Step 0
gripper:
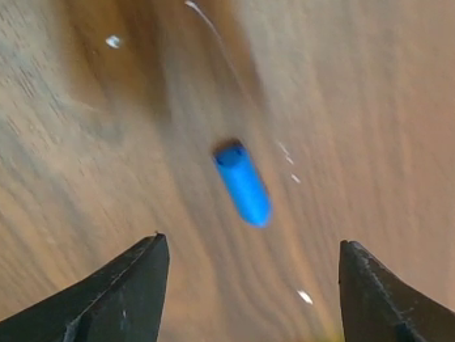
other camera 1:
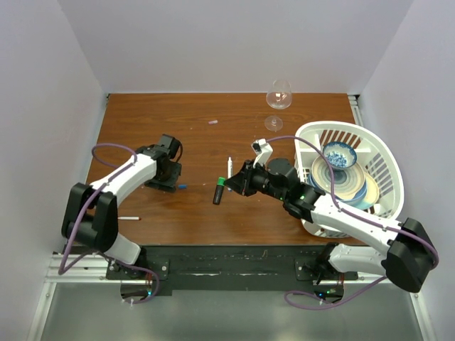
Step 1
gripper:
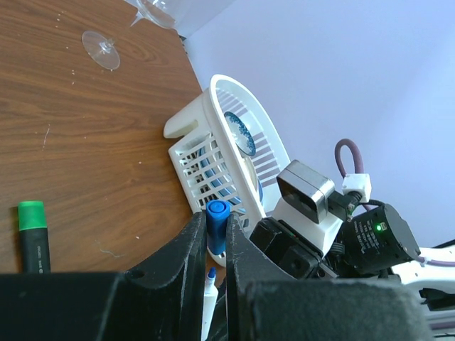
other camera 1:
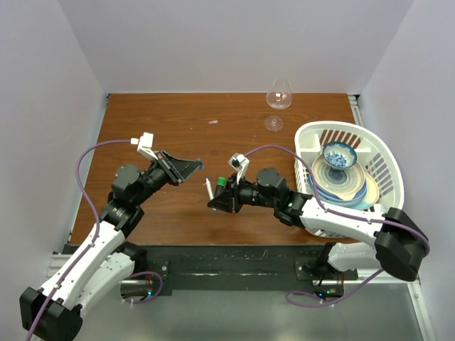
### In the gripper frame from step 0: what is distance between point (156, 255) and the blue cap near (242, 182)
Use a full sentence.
The 3D distance between point (156, 255) and the blue cap near (242, 182) comes to 6 centimeters.

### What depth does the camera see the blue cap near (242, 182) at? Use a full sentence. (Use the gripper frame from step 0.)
The blue cap near (242, 182) appears at a camera distance of 19 centimeters.

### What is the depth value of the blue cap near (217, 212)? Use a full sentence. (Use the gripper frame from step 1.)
The camera is separated from the blue cap near (217, 212) by 14 centimeters.

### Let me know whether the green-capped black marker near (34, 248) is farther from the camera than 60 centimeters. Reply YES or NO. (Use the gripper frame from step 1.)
NO

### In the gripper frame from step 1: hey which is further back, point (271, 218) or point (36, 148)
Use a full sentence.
When point (271, 218) and point (36, 148) are compared by camera distance, the farther is point (36, 148).

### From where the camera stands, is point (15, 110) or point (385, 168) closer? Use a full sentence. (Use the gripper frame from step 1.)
Between point (15, 110) and point (385, 168), the one that comes first in depth is point (15, 110).

